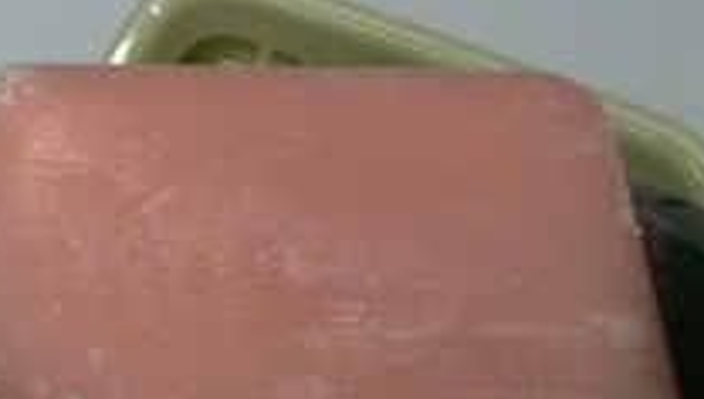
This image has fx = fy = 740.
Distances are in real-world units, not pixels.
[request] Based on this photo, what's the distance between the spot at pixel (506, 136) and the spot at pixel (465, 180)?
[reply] Around 0.7cm
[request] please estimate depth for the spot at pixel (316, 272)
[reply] Around 7.2cm
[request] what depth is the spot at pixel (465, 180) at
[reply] Around 7.9cm
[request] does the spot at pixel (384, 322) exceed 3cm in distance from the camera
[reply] Yes
